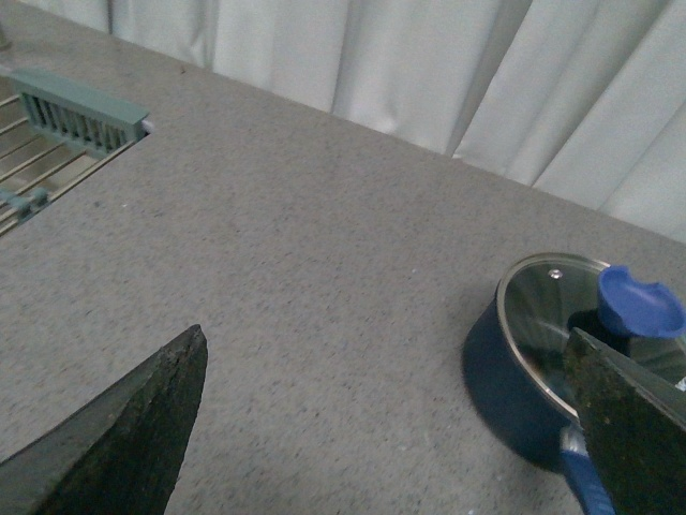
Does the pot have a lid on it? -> Yes, a glass lid with a blue knob is on the pot.
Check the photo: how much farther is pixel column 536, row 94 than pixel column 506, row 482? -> 214mm
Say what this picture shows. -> It shows a robot gripper's view of a speckled tabletop with a lidded blue pot on the right, part of a green rack on the left and a white curtain behind.
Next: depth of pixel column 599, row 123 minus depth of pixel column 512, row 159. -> -84mm
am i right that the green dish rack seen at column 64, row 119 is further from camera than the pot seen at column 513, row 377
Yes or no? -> yes
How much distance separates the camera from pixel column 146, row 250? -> 406mm
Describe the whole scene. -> A speckled grey-brown tabletop fills most of the view, with a white curtain hanging behind it. A dark blue pot with a glass lid and a blue knob sits on the right, and part of a green rack with metal bars shows at the upper left. Two dark gripper fingers reach in from the lower corners.
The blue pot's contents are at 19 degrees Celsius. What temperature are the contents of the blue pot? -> The contents of the blue pot are at 19 degrees Celsius.
